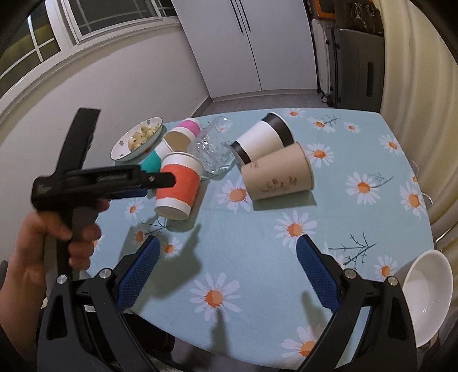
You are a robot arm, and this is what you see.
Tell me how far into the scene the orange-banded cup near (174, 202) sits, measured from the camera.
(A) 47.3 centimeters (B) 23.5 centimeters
(B) 23.5 centimeters
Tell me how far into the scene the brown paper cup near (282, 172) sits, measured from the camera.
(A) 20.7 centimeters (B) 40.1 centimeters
(A) 20.7 centimeters
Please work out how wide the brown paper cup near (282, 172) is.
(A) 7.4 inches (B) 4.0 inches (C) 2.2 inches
(C) 2.2 inches
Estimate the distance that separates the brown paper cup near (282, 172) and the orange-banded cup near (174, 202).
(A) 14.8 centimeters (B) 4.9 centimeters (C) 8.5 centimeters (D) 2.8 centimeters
(A) 14.8 centimeters
